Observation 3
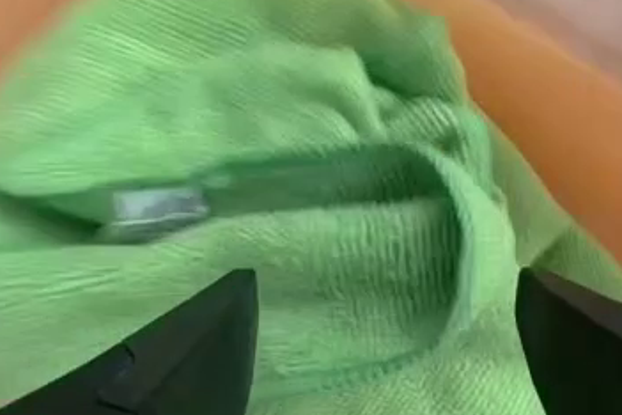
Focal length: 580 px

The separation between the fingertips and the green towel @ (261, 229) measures 42 mm.
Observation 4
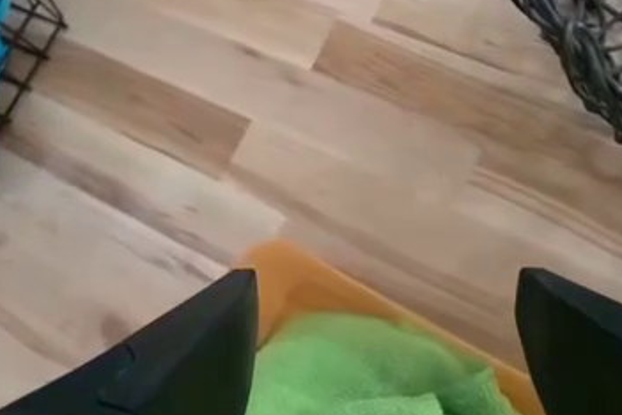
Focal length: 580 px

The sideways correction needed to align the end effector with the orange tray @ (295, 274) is 36 mm to the left.
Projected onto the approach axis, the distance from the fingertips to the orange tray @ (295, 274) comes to 181 mm.
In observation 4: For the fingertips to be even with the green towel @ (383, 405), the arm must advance 107 mm.
